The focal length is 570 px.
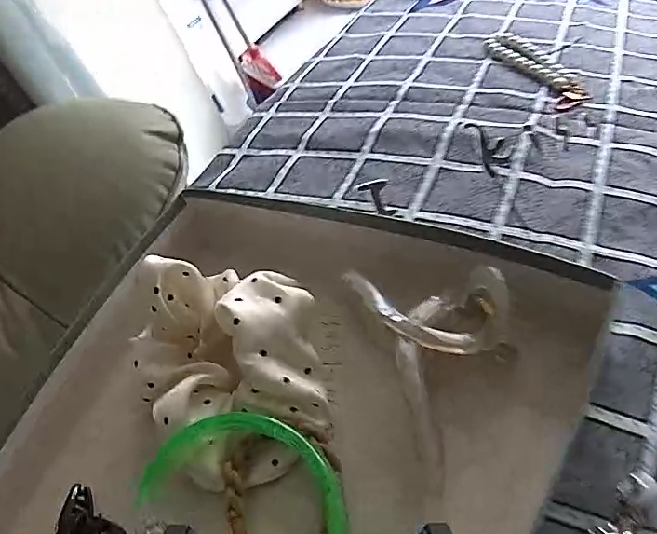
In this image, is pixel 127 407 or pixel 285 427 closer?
pixel 285 427

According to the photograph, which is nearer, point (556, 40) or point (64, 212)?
point (556, 40)

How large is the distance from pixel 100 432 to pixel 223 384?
76 millimetres

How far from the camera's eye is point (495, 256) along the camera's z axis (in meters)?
0.21

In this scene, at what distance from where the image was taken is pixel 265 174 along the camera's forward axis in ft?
1.10

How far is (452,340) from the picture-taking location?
0.19 meters

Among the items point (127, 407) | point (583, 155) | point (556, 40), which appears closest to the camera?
point (127, 407)

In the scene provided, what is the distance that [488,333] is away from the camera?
188mm

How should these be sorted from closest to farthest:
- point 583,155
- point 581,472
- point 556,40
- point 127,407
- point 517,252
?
point 581,472 < point 517,252 < point 127,407 < point 583,155 < point 556,40

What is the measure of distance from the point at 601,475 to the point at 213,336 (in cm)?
15.1

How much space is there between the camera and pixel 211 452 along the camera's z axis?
0.20 m

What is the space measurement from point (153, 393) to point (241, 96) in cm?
132.6

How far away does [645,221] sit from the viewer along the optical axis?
23.8cm

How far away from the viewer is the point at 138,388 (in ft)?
0.82

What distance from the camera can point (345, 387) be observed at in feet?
0.71

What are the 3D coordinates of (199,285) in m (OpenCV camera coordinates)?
(-0.049, 0.006, 0.218)

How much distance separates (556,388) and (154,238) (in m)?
0.20

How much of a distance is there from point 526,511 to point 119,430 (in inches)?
6.84

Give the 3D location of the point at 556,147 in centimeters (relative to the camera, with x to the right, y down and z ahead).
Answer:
(12.0, -6.8, 28.7)

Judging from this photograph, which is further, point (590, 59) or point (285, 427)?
point (590, 59)

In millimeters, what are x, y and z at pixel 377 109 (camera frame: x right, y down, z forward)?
(30, -99, 349)

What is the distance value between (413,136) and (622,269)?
14.1 cm

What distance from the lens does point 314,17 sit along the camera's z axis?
75.32 inches
